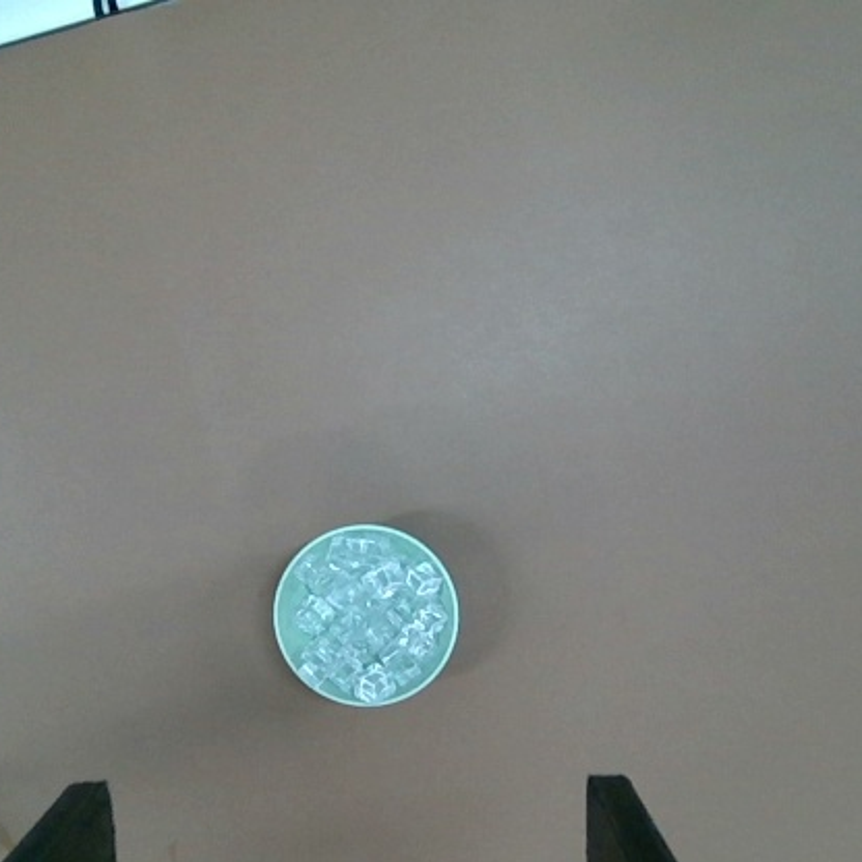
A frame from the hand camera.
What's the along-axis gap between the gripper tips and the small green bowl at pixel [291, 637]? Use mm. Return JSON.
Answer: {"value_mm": 420}
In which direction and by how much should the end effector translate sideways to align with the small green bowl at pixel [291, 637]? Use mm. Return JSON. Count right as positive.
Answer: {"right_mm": -69}
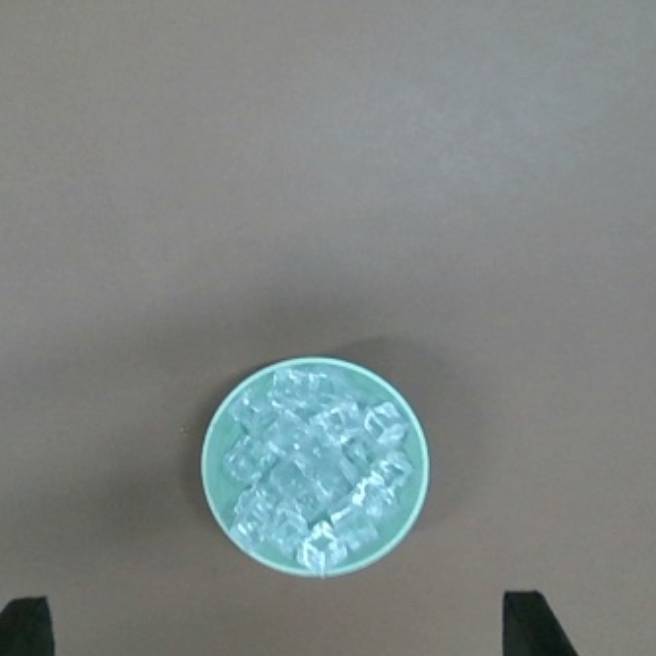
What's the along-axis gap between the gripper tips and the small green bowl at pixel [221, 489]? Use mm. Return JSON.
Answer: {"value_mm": 292}
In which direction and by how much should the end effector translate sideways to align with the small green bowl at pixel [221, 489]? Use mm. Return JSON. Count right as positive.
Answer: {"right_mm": -52}
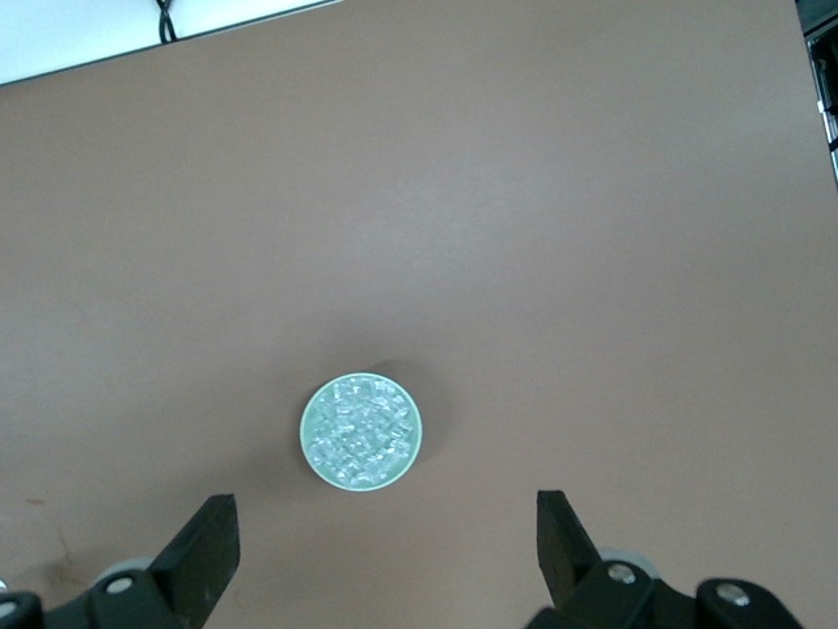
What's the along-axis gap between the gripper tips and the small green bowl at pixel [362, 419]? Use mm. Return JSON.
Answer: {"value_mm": 409}
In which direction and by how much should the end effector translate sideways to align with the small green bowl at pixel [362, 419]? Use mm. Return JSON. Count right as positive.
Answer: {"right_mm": -54}
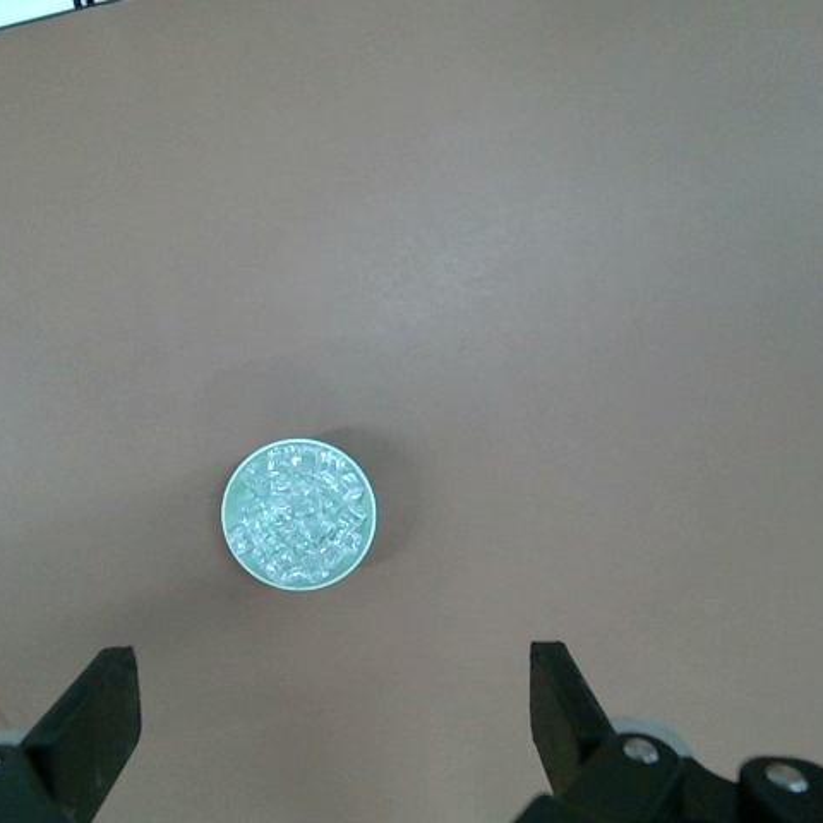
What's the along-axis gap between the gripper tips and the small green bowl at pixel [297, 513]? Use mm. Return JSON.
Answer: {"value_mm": 425}
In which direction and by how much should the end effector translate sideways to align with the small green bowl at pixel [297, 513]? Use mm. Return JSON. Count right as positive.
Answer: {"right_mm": -58}
